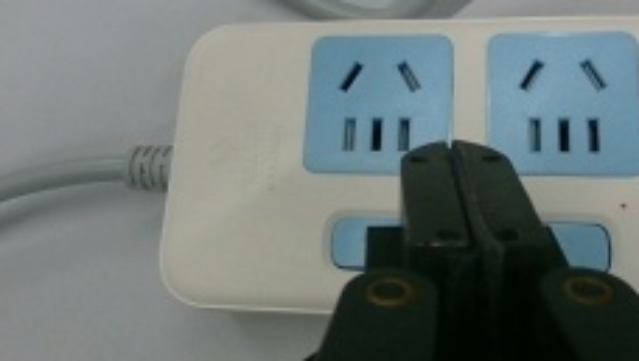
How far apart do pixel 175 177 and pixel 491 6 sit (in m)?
0.100

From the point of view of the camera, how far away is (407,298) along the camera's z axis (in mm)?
71

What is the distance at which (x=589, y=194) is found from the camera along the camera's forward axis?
0.125 meters

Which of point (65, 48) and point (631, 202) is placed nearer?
point (631, 202)

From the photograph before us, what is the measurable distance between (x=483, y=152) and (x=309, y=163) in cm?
5.0

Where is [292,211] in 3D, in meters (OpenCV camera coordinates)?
(-0.006, 0.007, 0.141)

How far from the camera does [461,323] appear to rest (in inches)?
3.03

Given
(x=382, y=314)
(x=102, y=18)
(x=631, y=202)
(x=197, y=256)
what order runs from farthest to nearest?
1. (x=102, y=18)
2. (x=197, y=256)
3. (x=631, y=202)
4. (x=382, y=314)

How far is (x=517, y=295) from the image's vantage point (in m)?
0.075

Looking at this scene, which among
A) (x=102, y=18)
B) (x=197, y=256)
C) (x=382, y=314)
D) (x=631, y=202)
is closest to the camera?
(x=382, y=314)

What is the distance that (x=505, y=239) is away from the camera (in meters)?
0.078

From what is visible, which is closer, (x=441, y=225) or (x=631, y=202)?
(x=441, y=225)

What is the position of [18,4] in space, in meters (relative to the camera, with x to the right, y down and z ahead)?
(-0.098, -0.059, 0.212)

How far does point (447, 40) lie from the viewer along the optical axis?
140 millimetres

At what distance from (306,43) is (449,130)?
1.65 inches

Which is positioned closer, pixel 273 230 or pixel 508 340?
pixel 508 340

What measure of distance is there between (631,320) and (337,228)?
0.081 m

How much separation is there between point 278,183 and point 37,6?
0.121m

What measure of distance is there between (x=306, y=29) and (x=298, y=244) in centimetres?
5.3

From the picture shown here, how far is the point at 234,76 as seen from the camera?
0.502ft

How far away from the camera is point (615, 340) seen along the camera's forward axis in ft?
0.197

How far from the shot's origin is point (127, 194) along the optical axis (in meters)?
0.187

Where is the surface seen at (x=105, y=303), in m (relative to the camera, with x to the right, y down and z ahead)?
(-0.059, 0.034, 0.181)
